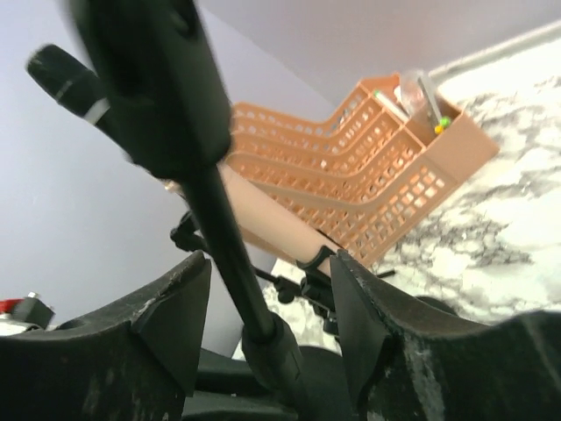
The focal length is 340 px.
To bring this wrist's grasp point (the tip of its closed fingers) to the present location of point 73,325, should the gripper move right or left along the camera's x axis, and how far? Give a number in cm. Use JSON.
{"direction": "left", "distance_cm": 3.8}

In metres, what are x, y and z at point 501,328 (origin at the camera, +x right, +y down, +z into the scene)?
(0.024, 0.012, 0.037)

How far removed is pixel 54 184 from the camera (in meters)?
0.669

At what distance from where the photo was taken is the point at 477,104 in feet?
1.756

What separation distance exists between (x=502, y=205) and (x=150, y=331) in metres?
0.457

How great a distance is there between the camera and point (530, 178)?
16.09 inches

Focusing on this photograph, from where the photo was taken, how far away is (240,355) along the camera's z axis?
30.58 inches

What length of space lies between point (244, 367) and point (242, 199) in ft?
0.409

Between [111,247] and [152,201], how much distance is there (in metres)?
0.127

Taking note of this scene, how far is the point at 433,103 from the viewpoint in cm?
46.7

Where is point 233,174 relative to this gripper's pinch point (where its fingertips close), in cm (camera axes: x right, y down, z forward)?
(-3.4, -5.0, 12.6)

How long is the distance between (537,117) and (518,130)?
0.080 ft

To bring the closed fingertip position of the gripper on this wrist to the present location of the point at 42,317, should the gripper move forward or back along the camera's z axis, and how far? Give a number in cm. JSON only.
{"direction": "forward", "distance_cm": 5.8}

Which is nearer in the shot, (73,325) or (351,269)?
(73,325)

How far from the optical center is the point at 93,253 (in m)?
0.704

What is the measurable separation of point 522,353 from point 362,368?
6.2 cm

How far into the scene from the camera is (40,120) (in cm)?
65.5

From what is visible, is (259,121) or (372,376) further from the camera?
(259,121)

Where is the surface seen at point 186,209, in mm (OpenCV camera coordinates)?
(-221, -9, 785)

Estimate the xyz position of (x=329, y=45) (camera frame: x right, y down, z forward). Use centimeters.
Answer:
(10.0, -36.6, 74.5)

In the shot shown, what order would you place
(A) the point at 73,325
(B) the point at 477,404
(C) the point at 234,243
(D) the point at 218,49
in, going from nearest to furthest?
(B) the point at 477,404, (A) the point at 73,325, (C) the point at 234,243, (D) the point at 218,49

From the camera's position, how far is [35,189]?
655 mm

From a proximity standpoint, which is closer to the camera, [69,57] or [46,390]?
[46,390]

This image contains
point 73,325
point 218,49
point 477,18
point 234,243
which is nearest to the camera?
point 73,325

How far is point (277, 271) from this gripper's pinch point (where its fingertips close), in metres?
0.674

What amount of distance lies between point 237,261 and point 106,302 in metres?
0.726

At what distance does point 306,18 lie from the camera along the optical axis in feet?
2.299
